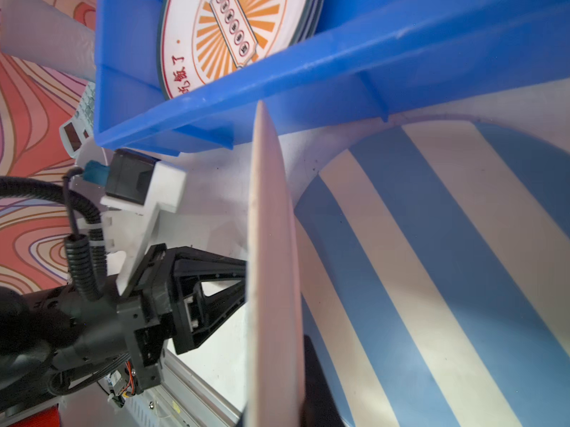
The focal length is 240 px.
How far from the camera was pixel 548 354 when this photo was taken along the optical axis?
0.389 ft

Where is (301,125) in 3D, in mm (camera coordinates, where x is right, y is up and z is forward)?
(13, 67, 192)

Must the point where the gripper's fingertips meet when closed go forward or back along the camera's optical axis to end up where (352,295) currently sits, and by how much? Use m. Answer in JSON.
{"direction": "forward", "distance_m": 0.085}

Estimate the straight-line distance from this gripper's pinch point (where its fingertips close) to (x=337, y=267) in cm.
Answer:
10.1

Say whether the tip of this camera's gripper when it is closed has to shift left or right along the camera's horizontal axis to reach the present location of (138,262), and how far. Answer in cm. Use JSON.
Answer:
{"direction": "left", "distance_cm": 10.7}

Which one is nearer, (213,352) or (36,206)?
(213,352)

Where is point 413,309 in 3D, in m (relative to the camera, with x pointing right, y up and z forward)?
(0.085, -0.059, 0.157)

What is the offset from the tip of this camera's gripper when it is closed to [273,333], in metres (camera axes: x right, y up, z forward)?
(-0.004, 0.020, -0.031)

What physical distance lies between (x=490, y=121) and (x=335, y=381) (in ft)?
0.644

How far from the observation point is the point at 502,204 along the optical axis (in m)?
0.131

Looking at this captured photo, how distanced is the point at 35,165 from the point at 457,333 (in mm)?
772

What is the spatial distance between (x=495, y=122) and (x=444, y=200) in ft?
0.160

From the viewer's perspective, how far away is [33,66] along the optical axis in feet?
1.677

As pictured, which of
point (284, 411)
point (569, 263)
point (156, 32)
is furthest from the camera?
point (156, 32)

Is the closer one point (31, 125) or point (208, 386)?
point (208, 386)

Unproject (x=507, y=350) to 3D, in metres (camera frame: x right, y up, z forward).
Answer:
(0.122, -0.070, 0.127)

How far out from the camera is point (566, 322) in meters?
0.116

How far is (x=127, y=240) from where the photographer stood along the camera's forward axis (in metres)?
0.171

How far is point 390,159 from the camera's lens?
0.166m

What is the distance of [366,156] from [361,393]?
0.162 metres

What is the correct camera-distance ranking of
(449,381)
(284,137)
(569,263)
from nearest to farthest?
(569,263)
(449,381)
(284,137)

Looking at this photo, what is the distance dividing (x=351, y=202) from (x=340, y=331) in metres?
0.094

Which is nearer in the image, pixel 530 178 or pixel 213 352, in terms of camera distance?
pixel 530 178

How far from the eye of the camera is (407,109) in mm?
158

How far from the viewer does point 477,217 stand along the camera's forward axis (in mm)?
137

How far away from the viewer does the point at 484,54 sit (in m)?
0.098

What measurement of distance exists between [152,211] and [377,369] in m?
0.188
